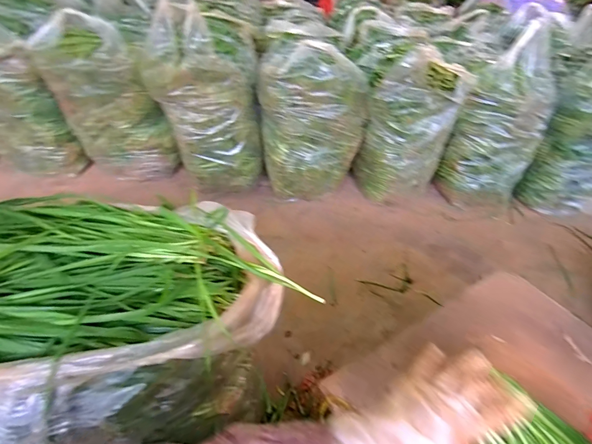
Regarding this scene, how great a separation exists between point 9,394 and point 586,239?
155.0 cm

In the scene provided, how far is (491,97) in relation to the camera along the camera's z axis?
1033mm

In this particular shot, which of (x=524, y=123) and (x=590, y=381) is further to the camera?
(x=524, y=123)

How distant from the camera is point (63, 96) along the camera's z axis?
1.05 m

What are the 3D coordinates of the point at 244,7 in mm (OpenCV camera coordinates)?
(-242, -1015, 1558)

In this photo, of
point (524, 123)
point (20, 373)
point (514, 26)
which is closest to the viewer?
point (20, 373)

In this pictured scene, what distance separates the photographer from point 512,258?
1104mm

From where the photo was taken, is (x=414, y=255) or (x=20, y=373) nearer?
(x=20, y=373)

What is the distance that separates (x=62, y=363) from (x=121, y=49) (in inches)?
36.13

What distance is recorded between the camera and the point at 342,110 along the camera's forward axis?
1056 mm

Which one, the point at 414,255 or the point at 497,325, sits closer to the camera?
the point at 497,325

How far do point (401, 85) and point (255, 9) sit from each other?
3.322 feet

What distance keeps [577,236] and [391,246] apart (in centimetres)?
67.5

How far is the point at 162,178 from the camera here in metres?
1.29

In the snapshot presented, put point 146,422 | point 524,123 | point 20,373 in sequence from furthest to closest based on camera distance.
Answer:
point 524,123 > point 146,422 > point 20,373

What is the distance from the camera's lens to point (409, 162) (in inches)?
43.82

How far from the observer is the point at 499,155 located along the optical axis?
1.14 m

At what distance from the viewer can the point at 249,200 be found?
1239 mm

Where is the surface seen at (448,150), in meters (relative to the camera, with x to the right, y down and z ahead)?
(0.550, -0.258, 1.184)

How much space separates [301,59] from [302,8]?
2.759 ft

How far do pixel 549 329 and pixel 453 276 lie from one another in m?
0.55

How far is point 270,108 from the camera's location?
1.04m

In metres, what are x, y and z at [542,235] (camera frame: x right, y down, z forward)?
(0.925, 0.051, 1.235)
